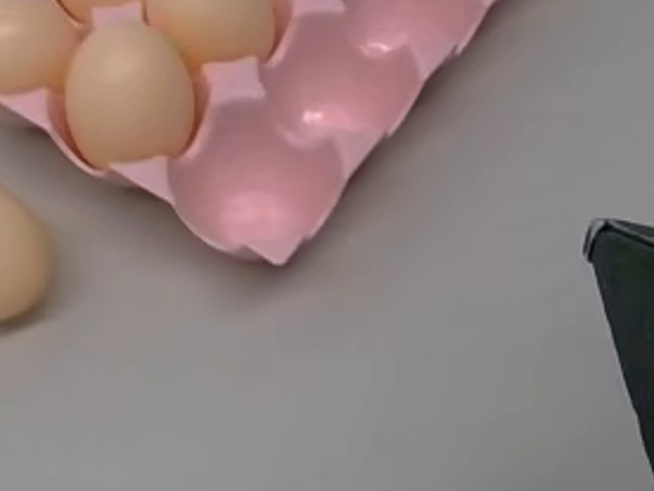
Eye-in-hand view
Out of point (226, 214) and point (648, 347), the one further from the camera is point (226, 214).
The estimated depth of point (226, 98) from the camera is 26.7 centimeters.
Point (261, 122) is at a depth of 27.3 centimeters.
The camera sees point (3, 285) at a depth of 23.8 centimeters.
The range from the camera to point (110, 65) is 25.5 centimeters.
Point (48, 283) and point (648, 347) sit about 19.1 centimeters from each other.
